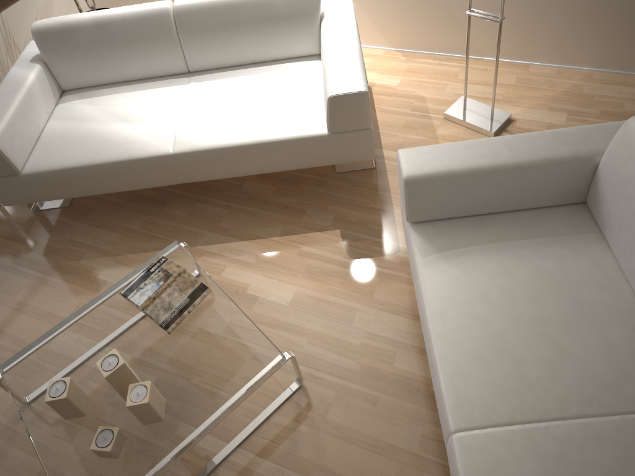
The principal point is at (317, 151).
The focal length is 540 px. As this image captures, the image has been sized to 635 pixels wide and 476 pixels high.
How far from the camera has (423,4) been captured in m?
3.12

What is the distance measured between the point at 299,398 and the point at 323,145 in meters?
1.01

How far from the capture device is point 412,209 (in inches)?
73.1

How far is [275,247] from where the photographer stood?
2.39 metres

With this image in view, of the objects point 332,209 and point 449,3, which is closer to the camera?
point 332,209

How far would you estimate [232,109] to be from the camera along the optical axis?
251 centimetres

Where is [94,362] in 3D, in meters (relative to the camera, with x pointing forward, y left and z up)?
(1.83, 0.75, -0.71)

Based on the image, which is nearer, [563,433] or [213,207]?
[563,433]

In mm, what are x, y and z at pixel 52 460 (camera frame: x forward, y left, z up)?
(1614, 788, -921)

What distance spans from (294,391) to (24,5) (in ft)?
10.7

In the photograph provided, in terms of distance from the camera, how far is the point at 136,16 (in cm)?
267

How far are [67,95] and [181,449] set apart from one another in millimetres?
1923

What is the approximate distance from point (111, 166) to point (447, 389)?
5.50 feet

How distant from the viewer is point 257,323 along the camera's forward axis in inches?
83.9

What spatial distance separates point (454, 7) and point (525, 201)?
5.12ft

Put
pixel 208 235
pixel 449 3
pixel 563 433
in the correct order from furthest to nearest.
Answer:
pixel 449 3
pixel 208 235
pixel 563 433

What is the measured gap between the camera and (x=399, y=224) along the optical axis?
7.84 feet

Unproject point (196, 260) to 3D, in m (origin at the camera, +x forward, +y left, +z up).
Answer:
(2.27, 0.51, -0.46)

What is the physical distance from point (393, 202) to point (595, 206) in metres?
0.91

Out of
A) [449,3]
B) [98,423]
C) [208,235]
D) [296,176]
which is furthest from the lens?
[449,3]

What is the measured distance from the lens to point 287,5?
8.62 feet

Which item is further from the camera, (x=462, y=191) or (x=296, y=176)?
(x=296, y=176)

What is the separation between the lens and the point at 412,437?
5.74ft
